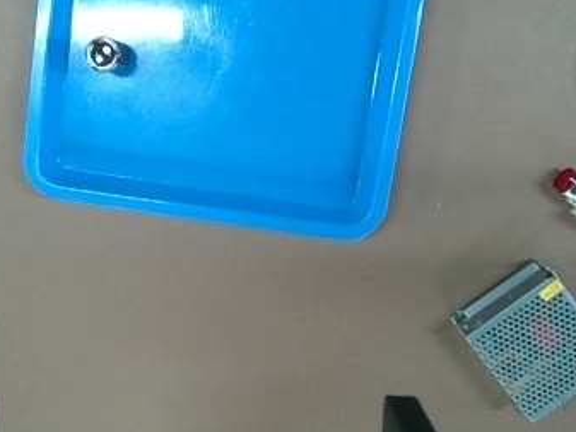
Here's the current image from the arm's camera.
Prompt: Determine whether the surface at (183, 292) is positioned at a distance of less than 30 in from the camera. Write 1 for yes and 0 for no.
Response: 1

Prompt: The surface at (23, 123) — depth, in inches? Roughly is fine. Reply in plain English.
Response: From the lens, the surface at (23, 123) is about 24 in away.

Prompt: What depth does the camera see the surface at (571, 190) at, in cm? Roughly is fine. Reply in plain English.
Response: The surface at (571, 190) is at a depth of 62 cm.

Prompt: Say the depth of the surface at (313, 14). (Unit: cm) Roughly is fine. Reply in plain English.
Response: The z-distance from the camera to the surface at (313, 14) is 60 cm.

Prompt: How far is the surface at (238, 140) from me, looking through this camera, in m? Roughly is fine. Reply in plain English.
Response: Seen from the camera, the surface at (238, 140) lies at a depth of 0.62 m.

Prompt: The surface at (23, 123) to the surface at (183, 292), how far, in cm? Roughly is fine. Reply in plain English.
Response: The distance separating the surface at (23, 123) and the surface at (183, 292) is roughly 22 cm.

